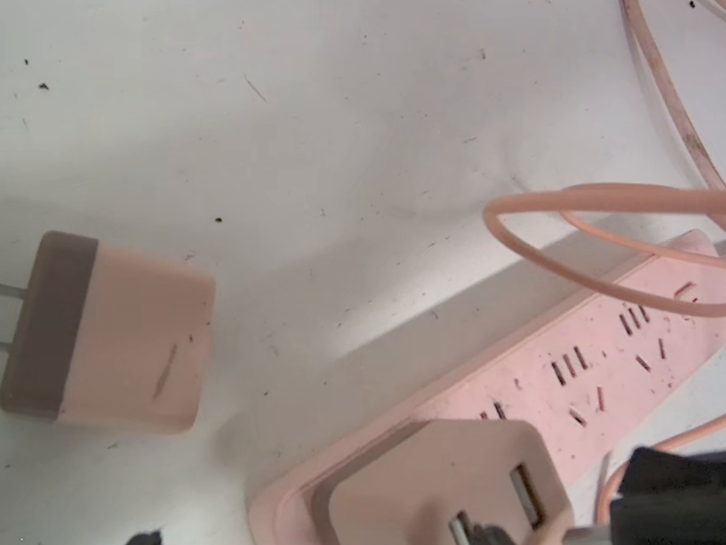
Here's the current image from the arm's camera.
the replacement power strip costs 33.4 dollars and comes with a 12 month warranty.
1. Is pixel (668,140) at a shallower depth than the power strip at (530,385)? True or false?
false
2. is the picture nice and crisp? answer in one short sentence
no, it's a bit soft and grainy.
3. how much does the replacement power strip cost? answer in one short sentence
it costs 33.4 dollars.
4. Can you measure pixel (662,263) to the plugged adapter at (407,529)?
A straight line from pixel (662,263) to the plugged adapter at (407,529) would be 181 millimetres long.
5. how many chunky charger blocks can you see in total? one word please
two
6. Range to the plugged adapter at (407,529)?
Looking through the camera, the plugged adapter at (407,529) is about 113 millimetres away.
7. Relative to the camera, is the loose adapter at (117,343) farther off than pixel (430,142)? True or false?
false
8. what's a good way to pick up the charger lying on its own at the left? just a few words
grip its body, not the prongs
